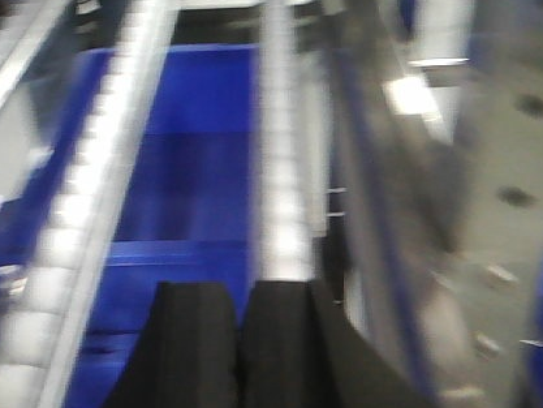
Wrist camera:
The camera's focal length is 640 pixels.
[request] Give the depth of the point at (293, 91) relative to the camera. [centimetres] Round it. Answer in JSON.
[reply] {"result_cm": 56}
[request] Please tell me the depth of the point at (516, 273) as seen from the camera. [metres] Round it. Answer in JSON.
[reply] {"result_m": 0.38}
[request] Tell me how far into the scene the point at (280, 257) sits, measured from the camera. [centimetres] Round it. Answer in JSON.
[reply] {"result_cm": 42}
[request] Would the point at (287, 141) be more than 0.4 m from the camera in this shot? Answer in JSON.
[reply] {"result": true}
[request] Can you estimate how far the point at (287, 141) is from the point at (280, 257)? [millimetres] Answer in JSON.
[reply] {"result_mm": 122}
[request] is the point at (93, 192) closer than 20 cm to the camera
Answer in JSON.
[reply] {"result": false}
